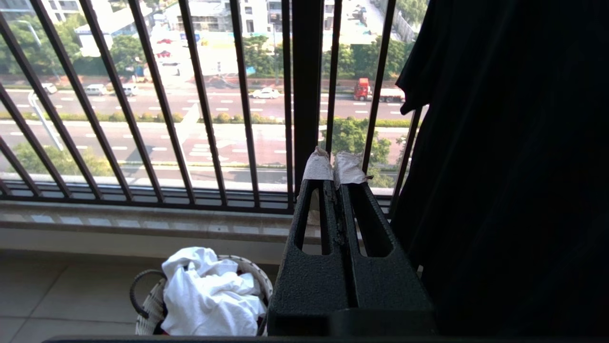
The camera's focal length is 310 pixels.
The camera is separated from point column 194, row 186 by 124 centimetres.
Straight-line distance, point column 220, row 59 to point column 177, row 149: 36 centimetres.
When point column 220, row 59 and point column 309, row 139 are compared by distance to the camera, the closer is point column 220, row 59.
Point column 177, row 149 is at a depth of 107 centimetres.
The distance from the camera to point column 283, row 214 comes out to 123 centimetres.
Judging by eye, point column 240, row 169 is 117 centimetres from the camera.
The distance from the camera to point column 90, row 155 is 116 centimetres.
